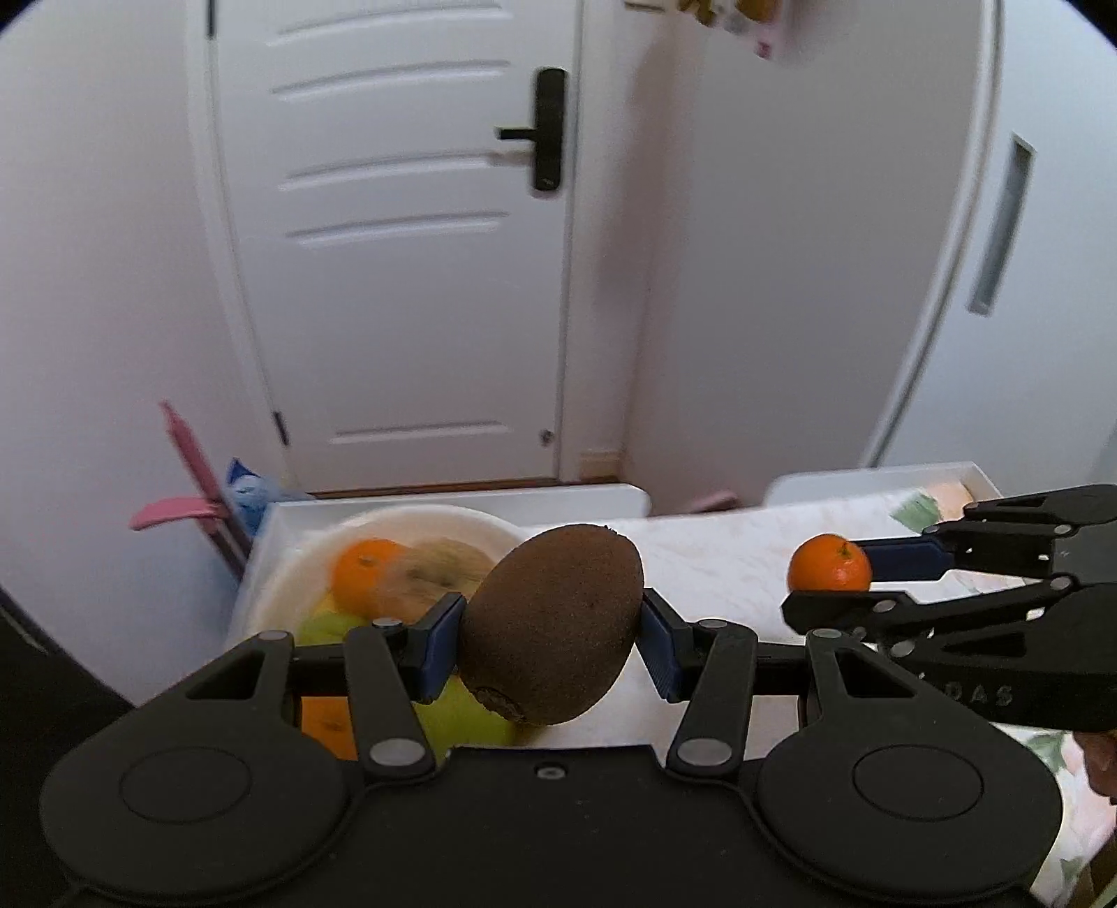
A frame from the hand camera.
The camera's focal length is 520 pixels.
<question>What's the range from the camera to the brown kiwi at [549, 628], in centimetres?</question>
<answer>12.6 cm</answer>
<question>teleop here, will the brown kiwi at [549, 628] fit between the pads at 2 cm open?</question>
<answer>No</answer>
